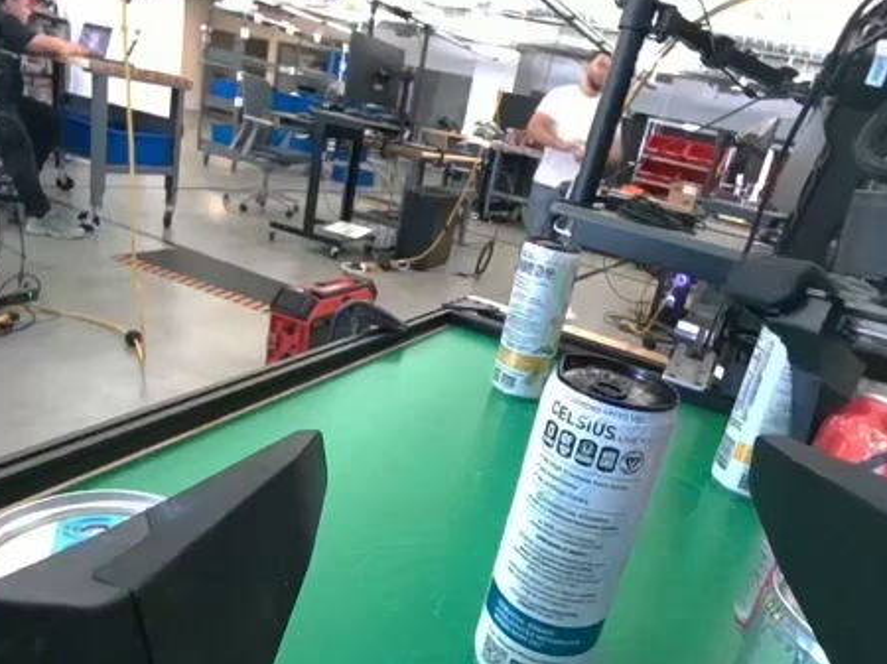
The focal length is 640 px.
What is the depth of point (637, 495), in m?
0.256
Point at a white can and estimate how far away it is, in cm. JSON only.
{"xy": [602, 432], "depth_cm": 24.4}
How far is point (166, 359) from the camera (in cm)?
212.8
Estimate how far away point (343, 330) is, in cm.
69.9
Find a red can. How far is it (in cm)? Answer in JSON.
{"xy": [878, 434], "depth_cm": 24.8}
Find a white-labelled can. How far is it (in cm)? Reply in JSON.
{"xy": [763, 400], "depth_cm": 51.2}
